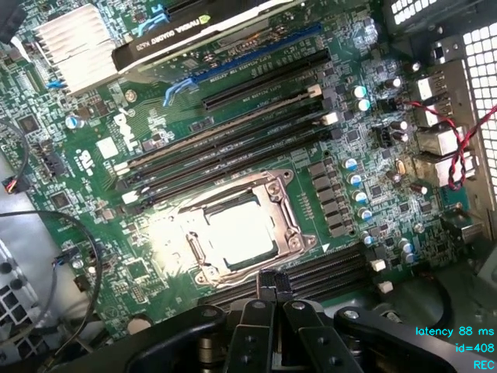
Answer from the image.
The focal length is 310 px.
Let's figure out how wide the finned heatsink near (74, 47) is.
1.7in

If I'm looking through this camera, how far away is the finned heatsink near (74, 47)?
7.7in

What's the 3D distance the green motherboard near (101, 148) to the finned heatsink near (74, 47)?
2.7in

